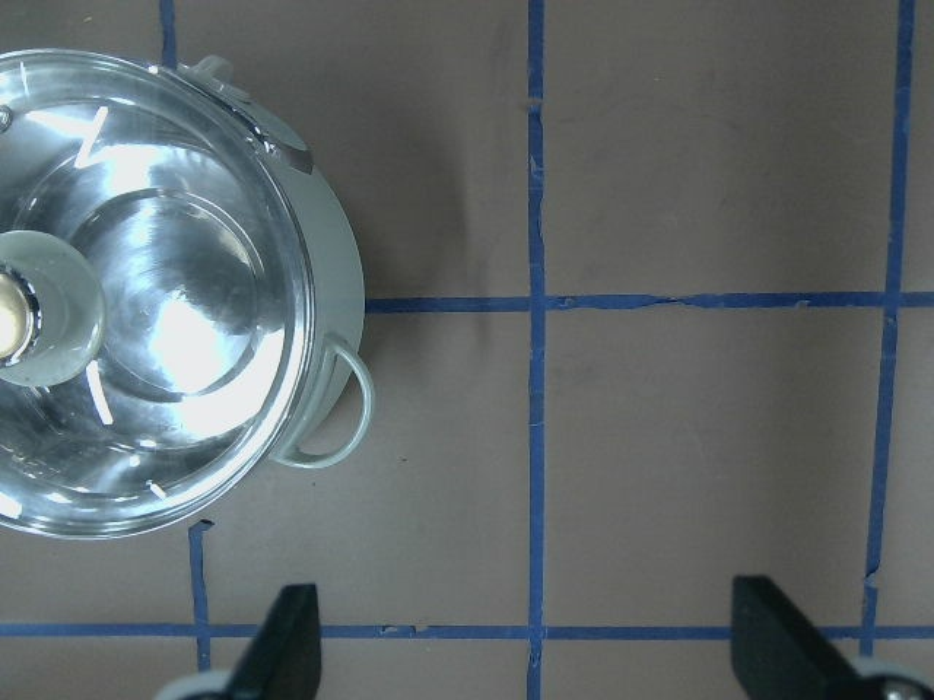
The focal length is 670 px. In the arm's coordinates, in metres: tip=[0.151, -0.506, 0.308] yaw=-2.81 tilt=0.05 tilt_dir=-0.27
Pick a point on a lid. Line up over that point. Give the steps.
Lid: pixel (127, 166)
Where the gripper would land: (507, 404)
Offset right in the image ≈ -0.218 m
Offset up in the image ≈ 0.153 m
Image right, in the arm's axes = (cos(yaw), sin(yaw)) = (cos(-2.81), sin(-2.81)) = (-0.946, -0.326)
Image up, in the arm's axes = (-sin(yaw), cos(yaw)) = (0.326, -0.946)
Move = offset right · image right + offset up · image up = -0.218 · (-0.946, -0.326) + 0.153 · (0.326, -0.946) = (0.256, -0.074) m
Goal = tip + move = (0.151, -0.506) + (0.256, -0.074) = (0.407, -0.580) m
Distance to move = √(0.256² + (-0.074)²) = 0.266 m
Lined up before the move (within 0.02 m)? 0.266 ≥ 0.02, so no
